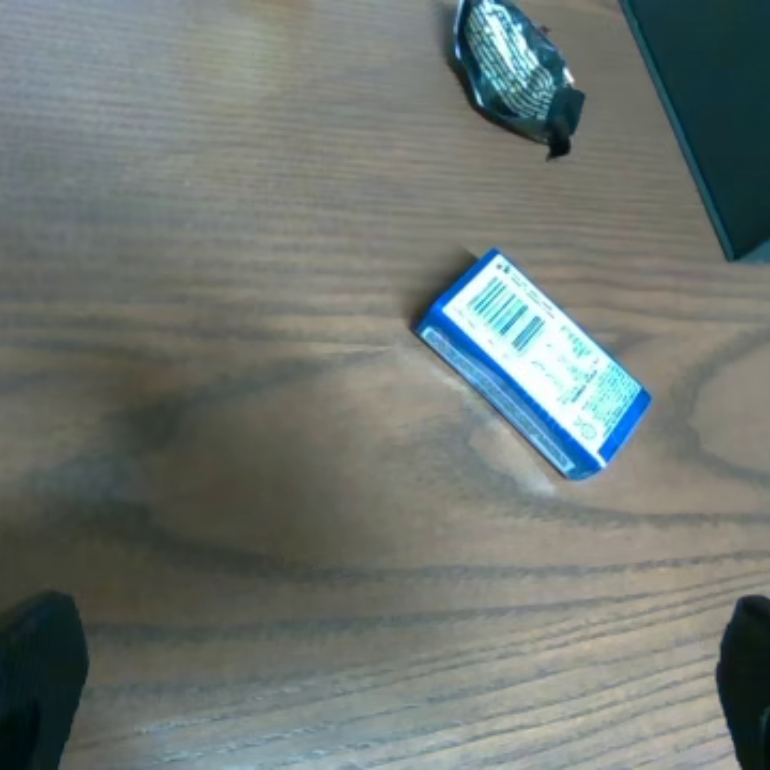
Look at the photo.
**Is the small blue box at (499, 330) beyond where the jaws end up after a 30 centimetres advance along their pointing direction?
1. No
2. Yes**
1. No

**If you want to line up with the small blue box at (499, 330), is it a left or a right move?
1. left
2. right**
2. right

